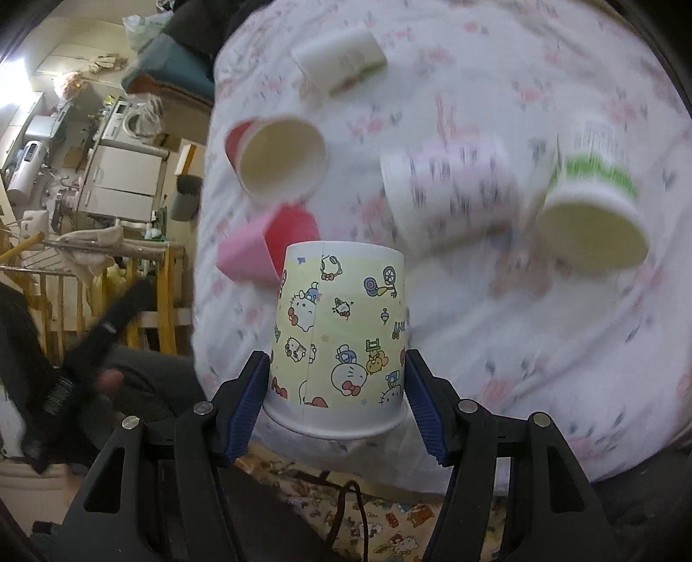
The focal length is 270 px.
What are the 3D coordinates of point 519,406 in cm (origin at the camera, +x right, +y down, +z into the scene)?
(11.1, 7.2, 12.0)

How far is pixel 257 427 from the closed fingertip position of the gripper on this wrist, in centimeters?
19.1

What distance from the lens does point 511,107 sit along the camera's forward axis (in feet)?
0.460

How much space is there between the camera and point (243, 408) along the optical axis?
3.14 inches

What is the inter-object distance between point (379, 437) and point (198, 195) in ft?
5.061

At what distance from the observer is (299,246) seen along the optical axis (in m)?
0.102

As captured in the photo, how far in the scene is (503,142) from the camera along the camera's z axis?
0.485 ft

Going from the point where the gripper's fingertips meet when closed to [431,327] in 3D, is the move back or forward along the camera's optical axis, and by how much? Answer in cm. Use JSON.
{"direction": "forward", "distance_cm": 4.3}

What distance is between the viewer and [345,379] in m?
0.089

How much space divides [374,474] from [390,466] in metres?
0.026

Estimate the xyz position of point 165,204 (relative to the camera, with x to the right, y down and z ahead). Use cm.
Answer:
(-150.0, -73.7, 192.0)

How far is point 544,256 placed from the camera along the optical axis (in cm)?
12.8

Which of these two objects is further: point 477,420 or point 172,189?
point 172,189

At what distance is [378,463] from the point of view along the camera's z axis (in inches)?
7.20

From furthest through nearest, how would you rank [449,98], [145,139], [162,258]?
[162,258]
[145,139]
[449,98]

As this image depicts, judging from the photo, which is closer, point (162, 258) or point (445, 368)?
point (445, 368)

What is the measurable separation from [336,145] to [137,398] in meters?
0.360

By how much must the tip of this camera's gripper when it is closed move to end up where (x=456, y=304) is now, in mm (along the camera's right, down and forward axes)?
(79, -25, 34)

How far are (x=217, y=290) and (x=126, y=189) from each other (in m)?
2.469

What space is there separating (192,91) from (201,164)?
1.317m

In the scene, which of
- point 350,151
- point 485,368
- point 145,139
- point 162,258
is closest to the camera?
point 485,368

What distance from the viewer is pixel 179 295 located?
4.837 feet

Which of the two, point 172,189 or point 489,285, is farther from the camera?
point 172,189

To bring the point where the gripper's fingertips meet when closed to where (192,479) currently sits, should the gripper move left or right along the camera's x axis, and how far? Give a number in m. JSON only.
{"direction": "left", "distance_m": 0.036}

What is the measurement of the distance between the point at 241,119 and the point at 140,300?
326 millimetres

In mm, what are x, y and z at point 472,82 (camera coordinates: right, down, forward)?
(119, -179, 156)

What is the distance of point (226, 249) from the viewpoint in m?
0.231
